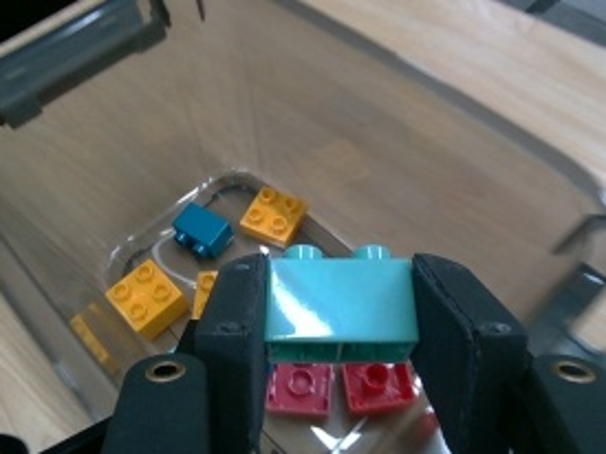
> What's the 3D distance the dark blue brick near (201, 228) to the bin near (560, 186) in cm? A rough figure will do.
Approximately 20 cm.
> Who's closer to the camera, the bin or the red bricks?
The bin, I think.
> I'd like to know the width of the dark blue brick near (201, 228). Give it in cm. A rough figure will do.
4 cm wide.
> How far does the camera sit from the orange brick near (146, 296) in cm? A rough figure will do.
Depth: 26 cm.
